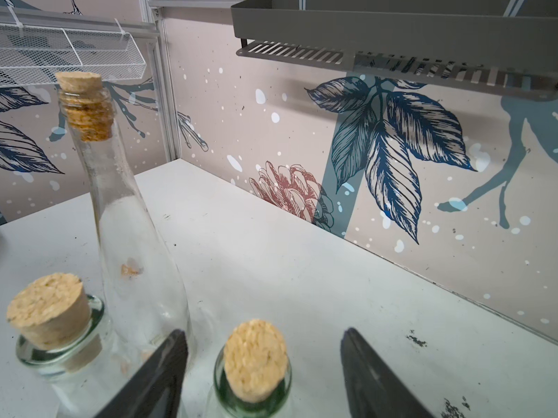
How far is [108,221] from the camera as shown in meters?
0.174

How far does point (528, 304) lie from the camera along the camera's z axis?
444 millimetres

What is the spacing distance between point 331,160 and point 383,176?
0.114 meters

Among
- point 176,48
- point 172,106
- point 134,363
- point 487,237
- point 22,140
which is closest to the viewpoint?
point 134,363

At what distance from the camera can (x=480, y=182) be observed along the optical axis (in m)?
0.416

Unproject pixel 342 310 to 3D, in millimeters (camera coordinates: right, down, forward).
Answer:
(107, 162, 414)

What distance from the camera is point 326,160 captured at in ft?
1.793

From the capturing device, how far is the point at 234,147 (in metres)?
0.679

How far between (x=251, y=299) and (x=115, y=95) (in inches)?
25.09

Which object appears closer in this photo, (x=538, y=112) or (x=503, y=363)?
(x=538, y=112)

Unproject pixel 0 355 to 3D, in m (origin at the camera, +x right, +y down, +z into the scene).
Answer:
(-0.374, 0.183, 0.292)

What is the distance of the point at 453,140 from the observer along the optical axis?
1.354 ft

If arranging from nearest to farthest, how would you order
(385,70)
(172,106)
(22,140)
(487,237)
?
(385,70) → (487,237) → (22,140) → (172,106)

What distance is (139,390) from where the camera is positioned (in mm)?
62

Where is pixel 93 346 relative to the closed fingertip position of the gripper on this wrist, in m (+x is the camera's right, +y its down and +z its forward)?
(-0.074, 0.005, 0.000)

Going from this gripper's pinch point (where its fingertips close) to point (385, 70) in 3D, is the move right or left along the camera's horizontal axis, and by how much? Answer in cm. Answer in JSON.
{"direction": "right", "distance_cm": 13.2}

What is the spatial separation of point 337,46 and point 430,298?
0.432 meters

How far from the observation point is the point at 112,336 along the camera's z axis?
107 mm

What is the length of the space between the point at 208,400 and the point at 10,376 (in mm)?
252

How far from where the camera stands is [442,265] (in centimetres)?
49.8

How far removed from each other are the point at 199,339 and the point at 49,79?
56.9cm

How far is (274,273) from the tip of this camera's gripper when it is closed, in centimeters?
36.8

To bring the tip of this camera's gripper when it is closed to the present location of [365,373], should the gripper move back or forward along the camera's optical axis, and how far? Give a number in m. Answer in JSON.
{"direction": "back", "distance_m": 0.020}

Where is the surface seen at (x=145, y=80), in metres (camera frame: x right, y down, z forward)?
(-0.399, -0.359, 0.673)

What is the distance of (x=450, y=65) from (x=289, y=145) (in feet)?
1.182

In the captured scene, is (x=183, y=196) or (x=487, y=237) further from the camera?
(x=183, y=196)

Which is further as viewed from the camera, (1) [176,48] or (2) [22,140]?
(1) [176,48]
